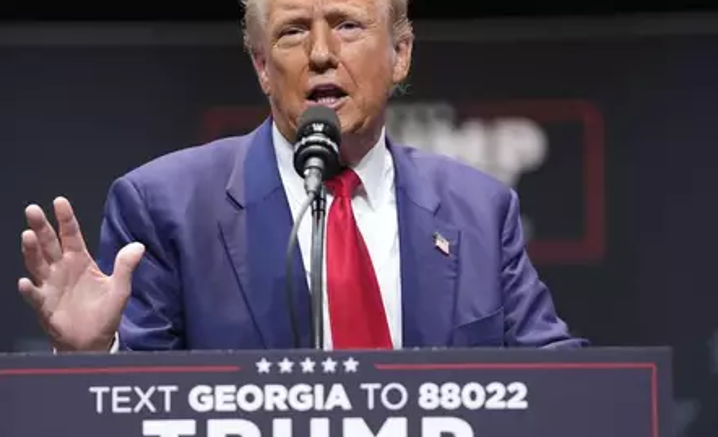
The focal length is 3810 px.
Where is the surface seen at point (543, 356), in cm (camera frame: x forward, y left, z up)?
(384, -19, -14)

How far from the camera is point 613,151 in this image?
8.31 m

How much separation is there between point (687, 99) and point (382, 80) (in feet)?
10.7

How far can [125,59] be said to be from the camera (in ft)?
28.0

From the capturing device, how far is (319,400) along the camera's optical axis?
12.5ft

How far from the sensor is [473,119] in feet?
27.4

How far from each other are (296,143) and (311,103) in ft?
1.81

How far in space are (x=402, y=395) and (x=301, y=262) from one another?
111 cm

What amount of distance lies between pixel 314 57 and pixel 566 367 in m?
1.33

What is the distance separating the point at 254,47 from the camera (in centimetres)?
534

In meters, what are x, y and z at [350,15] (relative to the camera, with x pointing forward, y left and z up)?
(5.13, 0.01, 0.27)

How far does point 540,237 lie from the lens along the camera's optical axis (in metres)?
8.26

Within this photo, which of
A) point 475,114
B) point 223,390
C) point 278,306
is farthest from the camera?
point 475,114

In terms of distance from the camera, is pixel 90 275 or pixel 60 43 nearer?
pixel 90 275

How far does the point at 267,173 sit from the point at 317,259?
39.4 inches

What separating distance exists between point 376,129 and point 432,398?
1.51 m

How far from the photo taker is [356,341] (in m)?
4.89

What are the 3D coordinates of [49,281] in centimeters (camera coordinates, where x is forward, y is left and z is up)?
(432, 35, -7)

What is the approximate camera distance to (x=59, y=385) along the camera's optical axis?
384 cm

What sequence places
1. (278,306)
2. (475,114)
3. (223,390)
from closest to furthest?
(223,390) → (278,306) → (475,114)

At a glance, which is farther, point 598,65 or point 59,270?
point 598,65

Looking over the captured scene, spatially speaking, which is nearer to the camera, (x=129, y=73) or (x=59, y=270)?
(x=59, y=270)

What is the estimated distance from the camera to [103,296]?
14.3 feet
